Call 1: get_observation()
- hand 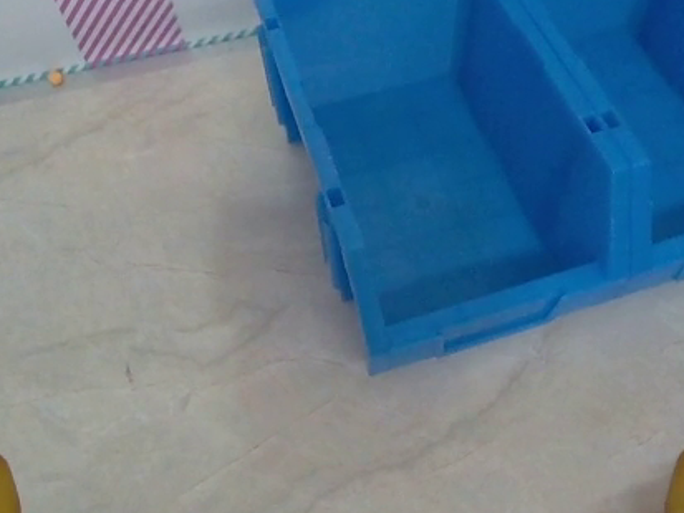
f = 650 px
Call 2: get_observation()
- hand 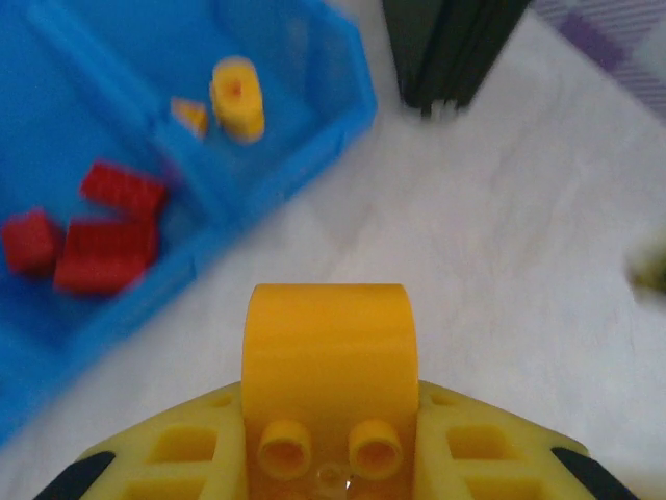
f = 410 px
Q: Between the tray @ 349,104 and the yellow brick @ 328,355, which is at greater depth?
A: Probably the tray.
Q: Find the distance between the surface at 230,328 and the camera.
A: Roughly 323 mm.
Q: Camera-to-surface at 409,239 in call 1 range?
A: Somewhere near 438 mm.
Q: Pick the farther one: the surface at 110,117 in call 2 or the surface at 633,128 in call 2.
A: The surface at 633,128 in call 2 is the farther one.
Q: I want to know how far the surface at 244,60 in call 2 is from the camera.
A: It's roughly 403 mm from the lens.
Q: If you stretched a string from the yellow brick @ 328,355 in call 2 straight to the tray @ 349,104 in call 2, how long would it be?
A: About 290 mm.
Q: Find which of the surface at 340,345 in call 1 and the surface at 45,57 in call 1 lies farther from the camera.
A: It's the surface at 45,57 in call 1.
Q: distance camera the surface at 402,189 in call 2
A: The surface at 402,189 in call 2 sits about 376 mm away.
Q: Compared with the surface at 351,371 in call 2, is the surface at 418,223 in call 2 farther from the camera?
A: Yes.
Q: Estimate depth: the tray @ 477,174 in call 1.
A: The camera is 460 mm from the tray @ 477,174 in call 1.
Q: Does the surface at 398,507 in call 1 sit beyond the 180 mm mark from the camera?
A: Yes.
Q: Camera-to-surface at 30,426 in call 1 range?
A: About 391 mm from the camera.
